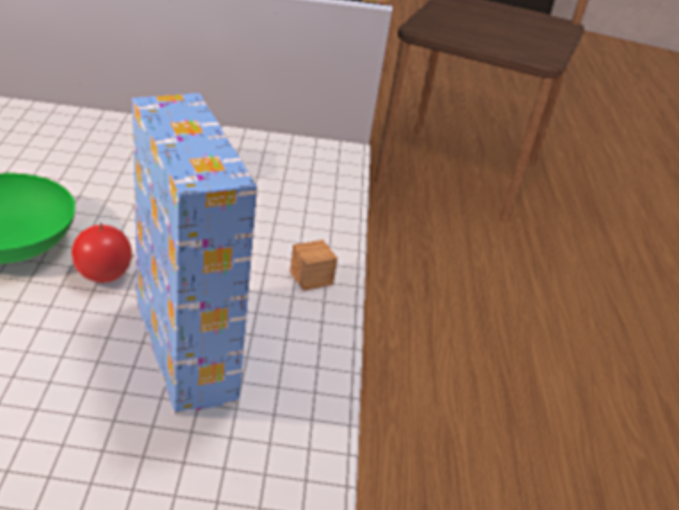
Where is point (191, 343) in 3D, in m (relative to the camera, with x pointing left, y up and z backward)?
(0.121, -0.072, -0.654)

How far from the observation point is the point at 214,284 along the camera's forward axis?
627 millimetres

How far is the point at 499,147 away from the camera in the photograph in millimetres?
2724

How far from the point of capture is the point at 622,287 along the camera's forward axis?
2152mm

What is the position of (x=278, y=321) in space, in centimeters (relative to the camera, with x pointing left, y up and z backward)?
(6.2, -6.8, -81.6)

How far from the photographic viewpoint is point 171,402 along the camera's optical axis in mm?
700

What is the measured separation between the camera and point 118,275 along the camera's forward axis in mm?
813

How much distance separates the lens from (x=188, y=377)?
67.5 cm

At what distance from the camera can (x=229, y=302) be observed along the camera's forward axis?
0.644 metres

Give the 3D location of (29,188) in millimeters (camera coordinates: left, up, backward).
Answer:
(353, 76, -902)

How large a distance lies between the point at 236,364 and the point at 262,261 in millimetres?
225

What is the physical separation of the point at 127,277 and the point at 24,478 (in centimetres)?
27.1

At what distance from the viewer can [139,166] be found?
69.0 centimetres

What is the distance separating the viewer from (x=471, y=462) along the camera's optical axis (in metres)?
1.594
